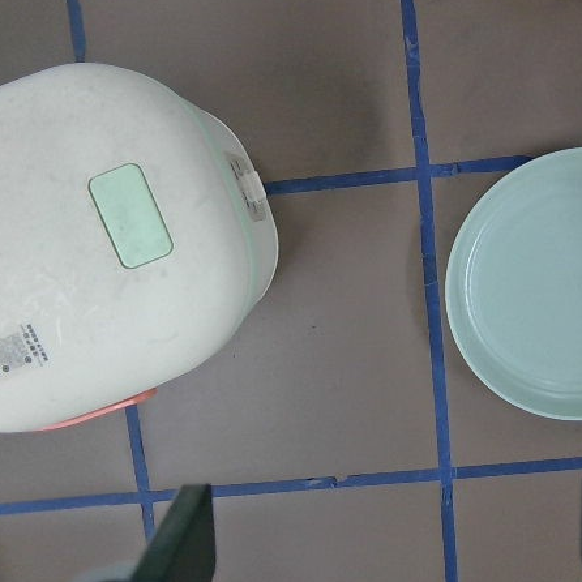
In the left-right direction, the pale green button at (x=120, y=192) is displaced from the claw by 11.7 cm to the left.
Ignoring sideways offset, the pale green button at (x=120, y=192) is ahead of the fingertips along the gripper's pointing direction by 12.5 cm.
